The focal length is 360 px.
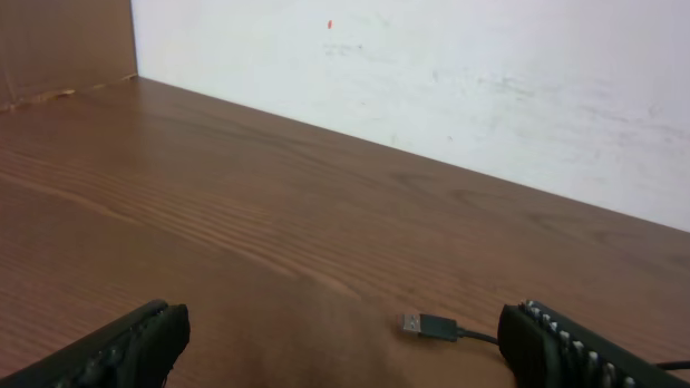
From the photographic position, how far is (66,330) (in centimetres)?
24.8

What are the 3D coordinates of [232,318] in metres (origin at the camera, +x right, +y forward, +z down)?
(-0.088, 0.282, 0.097)

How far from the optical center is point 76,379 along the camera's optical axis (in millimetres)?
63

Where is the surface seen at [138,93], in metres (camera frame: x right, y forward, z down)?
(-0.348, 0.607, -0.170)

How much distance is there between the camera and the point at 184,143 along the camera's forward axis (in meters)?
0.494

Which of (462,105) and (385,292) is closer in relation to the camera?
(385,292)

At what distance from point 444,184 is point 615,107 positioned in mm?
263

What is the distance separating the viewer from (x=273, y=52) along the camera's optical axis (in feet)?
1.923

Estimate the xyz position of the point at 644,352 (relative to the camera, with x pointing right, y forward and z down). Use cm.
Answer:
(28.1, 33.5, 14.9)

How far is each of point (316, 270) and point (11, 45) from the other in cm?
49.4

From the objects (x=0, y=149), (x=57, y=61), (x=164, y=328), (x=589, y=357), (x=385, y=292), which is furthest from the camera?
(x=57, y=61)

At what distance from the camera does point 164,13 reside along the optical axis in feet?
1.960

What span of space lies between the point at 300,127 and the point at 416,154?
0.656 ft

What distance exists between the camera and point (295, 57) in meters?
0.580

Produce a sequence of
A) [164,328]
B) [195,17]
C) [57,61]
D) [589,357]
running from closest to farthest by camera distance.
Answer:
[589,357], [164,328], [57,61], [195,17]

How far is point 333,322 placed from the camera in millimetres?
296

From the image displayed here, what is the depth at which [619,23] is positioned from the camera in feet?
1.529

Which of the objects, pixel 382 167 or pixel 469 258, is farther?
pixel 382 167

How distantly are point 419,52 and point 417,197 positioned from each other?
219mm

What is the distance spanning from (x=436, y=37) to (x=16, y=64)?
56.8cm

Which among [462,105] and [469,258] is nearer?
[469,258]

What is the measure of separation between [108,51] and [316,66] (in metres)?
0.344

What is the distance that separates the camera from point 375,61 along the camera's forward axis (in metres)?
0.556
